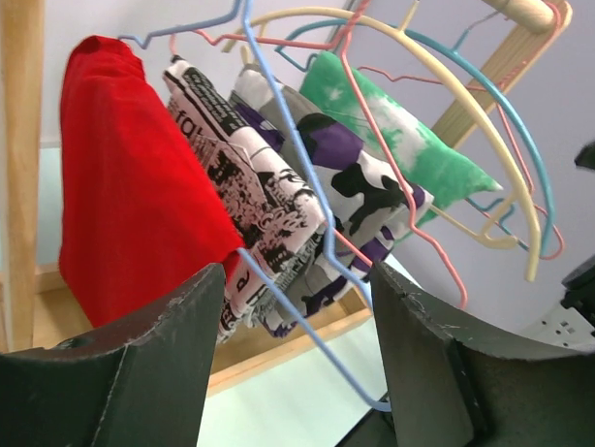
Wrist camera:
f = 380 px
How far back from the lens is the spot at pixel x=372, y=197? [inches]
14.2
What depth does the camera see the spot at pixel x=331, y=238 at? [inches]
14.2
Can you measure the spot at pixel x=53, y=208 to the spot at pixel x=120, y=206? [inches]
15.0
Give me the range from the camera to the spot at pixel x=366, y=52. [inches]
38.6
